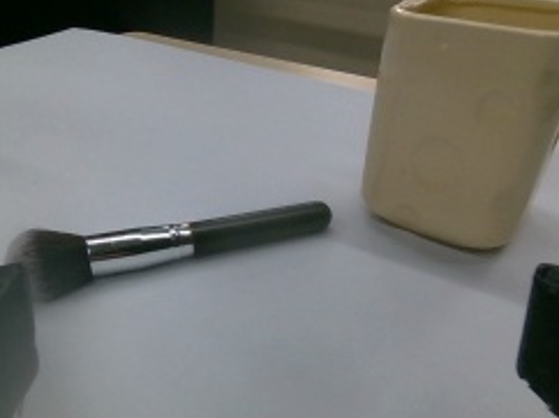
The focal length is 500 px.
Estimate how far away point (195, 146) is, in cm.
36.2
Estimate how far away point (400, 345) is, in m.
0.207
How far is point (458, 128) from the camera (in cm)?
22.3
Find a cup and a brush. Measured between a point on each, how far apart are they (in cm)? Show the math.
Cup: at (483, 47), depth ≈ 20.3 cm
Brush: at (65, 259), depth ≈ 22.6 cm
Gap across the image ≈ 19.7 cm
Depth gap = 22.6 − 20.3 = 2.3 cm
Distance = √(gap across the image² + depth gap²) = √(19.7² + 2.3²) = 19.8 cm
